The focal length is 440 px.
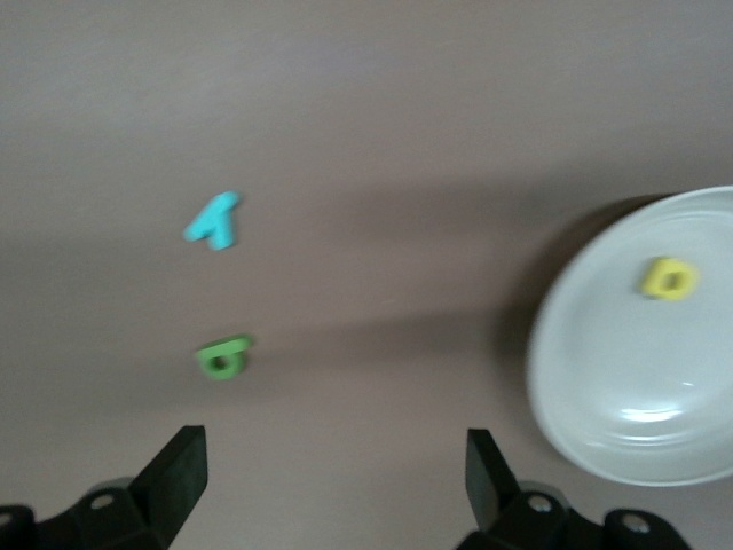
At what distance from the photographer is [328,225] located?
26.2 cm

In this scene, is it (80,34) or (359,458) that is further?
(359,458)

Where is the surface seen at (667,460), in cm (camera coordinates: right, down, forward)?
(20.3, 12.5, 30.0)

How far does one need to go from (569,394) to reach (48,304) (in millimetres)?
338

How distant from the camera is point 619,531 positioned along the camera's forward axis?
94 millimetres

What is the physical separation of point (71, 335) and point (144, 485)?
8.39 inches

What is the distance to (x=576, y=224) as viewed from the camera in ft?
0.864

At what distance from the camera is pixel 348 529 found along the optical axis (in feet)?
1.086

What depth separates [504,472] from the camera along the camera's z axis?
0.388 feet

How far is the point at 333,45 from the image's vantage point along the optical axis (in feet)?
0.765

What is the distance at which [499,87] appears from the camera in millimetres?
241

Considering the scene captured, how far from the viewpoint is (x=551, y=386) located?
282 mm

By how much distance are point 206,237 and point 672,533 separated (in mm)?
246

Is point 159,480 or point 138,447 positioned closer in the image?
point 159,480

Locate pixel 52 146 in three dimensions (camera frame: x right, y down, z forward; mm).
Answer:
(-178, -73, 246)

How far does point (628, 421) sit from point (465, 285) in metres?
0.151

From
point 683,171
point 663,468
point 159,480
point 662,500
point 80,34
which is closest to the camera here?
point 159,480

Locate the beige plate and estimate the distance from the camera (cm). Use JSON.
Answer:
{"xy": [607, 390], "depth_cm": 29.2}
